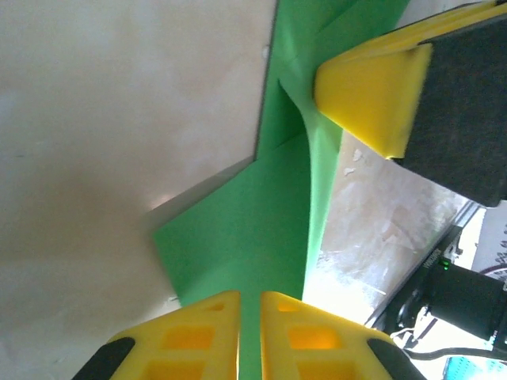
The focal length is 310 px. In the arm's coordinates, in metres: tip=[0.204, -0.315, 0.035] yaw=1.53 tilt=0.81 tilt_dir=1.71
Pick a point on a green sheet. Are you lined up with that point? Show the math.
Green sheet: pixel (249, 239)
Where the gripper would land if lowered straight down: (205, 277)
Error right in the image: about 0.020 m
Error up in the image: about 0.008 m
Image right, in the arm's axes = (cos(yaw), sin(yaw)) = (cos(1.53), sin(1.53)) = (0.041, 0.999)
Image up, in the arm's axes = (-sin(yaw), cos(yaw)) = (-0.999, 0.041)
Move = error right * image right + error up * image up = 0.020 * (0.041, 0.999) + 0.008 * (-0.999, 0.041) = (-0.007, 0.020) m
Target = tip + move = (0.204, -0.315) + (-0.007, 0.020) = (0.197, -0.295) m
Distance to move = sqrt((-0.007)^2 + 0.020^2) = 0.021 m
Lined up (within 0.02 m)? 0.021 >= 0.02, so no
